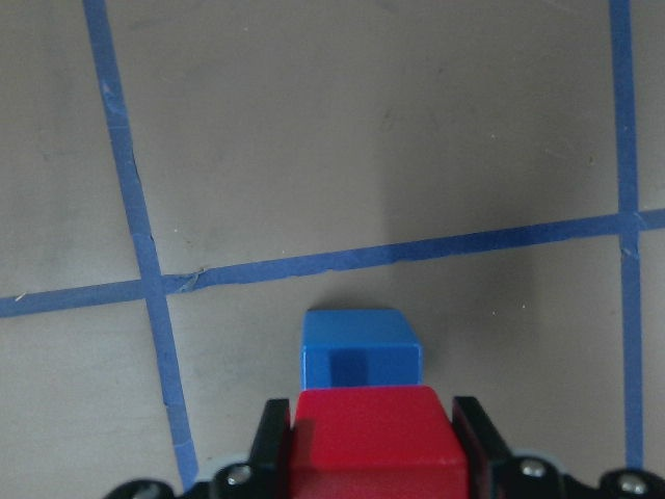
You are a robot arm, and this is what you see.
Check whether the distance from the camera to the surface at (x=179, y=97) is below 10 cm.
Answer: no
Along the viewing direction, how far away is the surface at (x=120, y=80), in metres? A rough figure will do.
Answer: The surface at (x=120, y=80) sits about 0.22 m away.
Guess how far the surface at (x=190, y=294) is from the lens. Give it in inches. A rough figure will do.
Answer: Roughly 9 in from the viewpoint.
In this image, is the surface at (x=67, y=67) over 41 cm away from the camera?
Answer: no
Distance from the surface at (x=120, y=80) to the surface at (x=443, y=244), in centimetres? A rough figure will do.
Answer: The distance is about 17 cm.
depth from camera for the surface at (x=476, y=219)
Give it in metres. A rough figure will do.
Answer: About 0.23 m from the camera.
